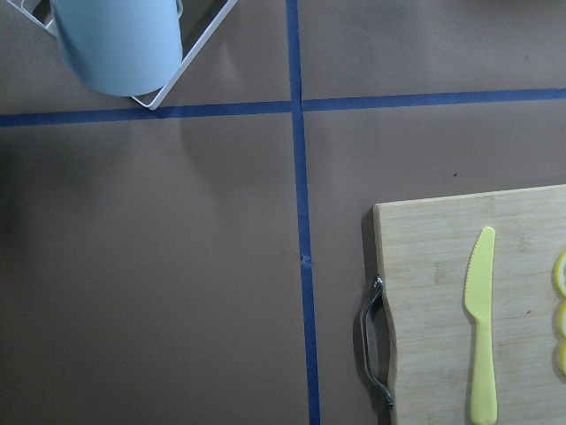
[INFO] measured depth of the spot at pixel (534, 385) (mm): 363
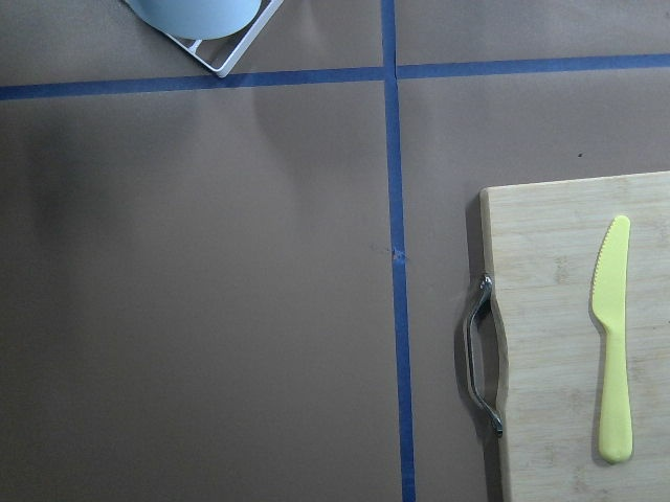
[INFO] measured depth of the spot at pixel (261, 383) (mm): 363
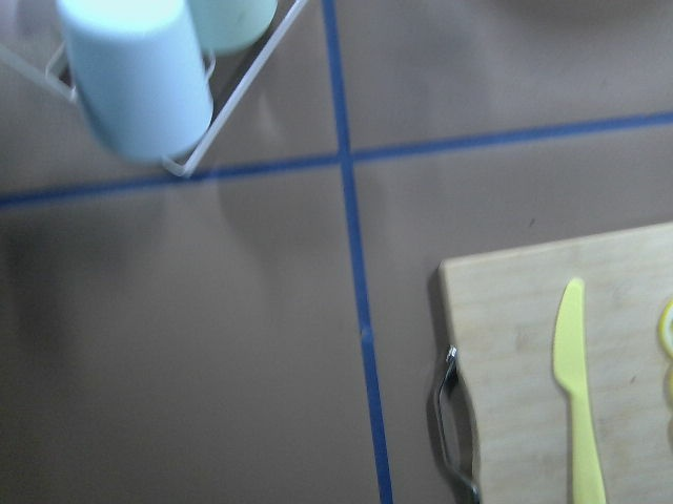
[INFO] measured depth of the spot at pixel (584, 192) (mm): 379
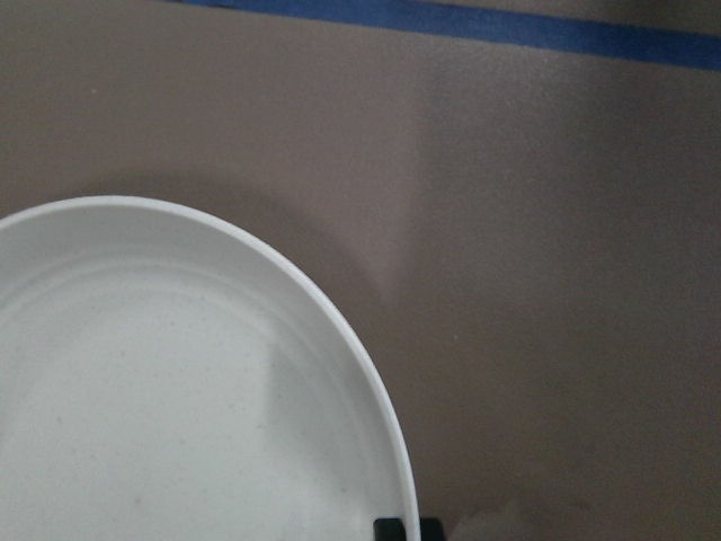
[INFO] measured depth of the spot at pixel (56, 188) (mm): 194
